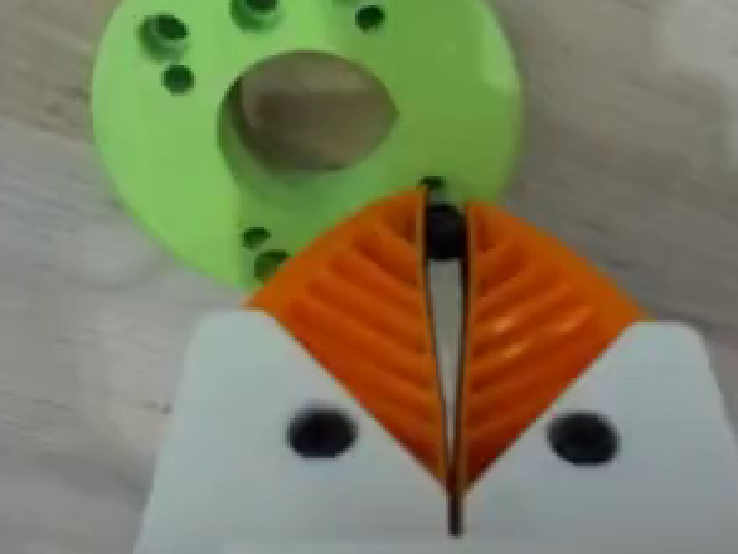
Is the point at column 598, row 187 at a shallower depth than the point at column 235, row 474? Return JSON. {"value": false}
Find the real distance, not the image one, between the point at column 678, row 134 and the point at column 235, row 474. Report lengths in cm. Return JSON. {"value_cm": 12.8}
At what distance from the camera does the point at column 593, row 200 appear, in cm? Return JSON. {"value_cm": 21.7}
